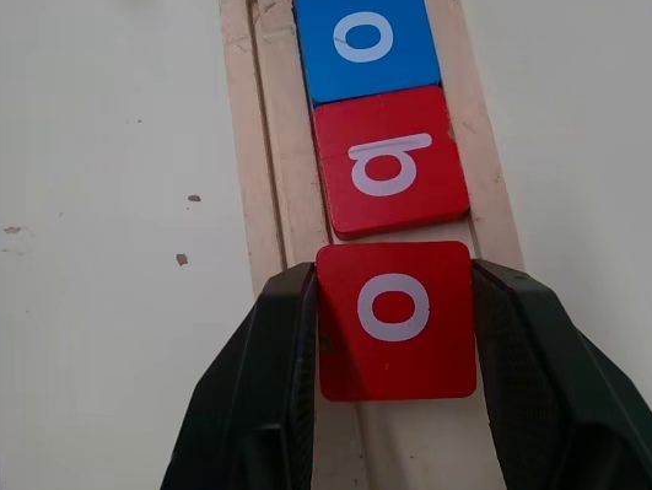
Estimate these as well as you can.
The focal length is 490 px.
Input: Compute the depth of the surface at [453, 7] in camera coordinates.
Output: 121 mm
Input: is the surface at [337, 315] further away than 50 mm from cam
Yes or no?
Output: yes
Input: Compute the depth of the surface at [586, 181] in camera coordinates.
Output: 119 mm
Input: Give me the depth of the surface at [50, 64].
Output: 134 mm
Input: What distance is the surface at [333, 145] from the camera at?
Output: 114 mm
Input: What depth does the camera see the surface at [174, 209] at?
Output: 126 mm
